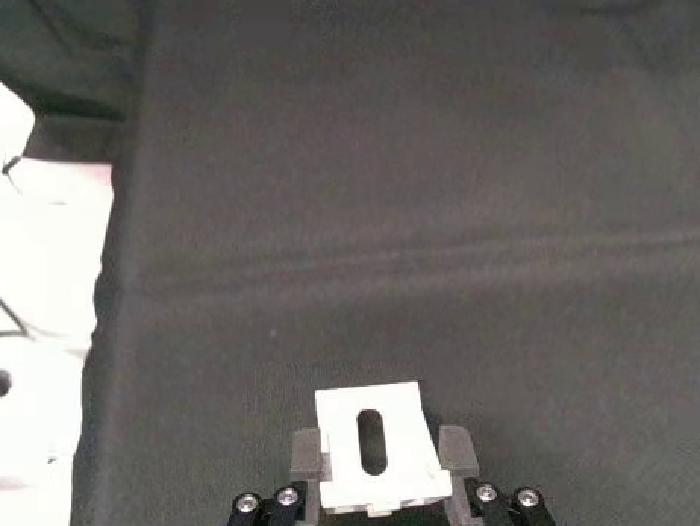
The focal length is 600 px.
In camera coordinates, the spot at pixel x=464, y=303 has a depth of 232mm.
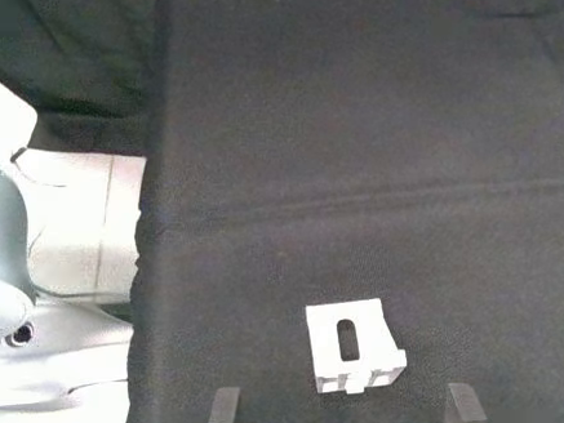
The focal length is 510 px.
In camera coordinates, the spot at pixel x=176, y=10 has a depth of 344mm.
